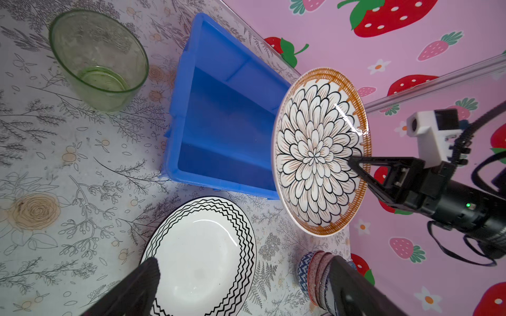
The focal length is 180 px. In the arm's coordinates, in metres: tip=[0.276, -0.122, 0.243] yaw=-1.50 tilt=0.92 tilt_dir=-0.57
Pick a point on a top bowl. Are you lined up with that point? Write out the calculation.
Top bowl: pixel (320, 133)
Spot straight below the gripper: (154, 233)
Offset right in the picture ~ 0.182 m
Offset up in the picture ~ 0.132 m
Picture right, in the arm's axes = (cos(yaw), sin(yaw)) = (cos(-1.50), sin(-1.50)) = (0.071, -0.997)
Picture up, in the arm's axes = (-sin(yaw), cos(yaw)) = (0.997, 0.071)
Move = offset right * picture right + offset up * picture up = 0.182 * (0.071, -0.997) + 0.132 * (0.997, 0.071) = (0.145, -0.172) m
Goal = tip + move = (0.276, -0.122) + (0.145, -0.172) = (0.421, -0.294) m
Distance to move = sqrt(0.145**2 + (-0.172)**2) = 0.225 m
Lined up (within 0.02 m)? 0.225 >= 0.02, so no
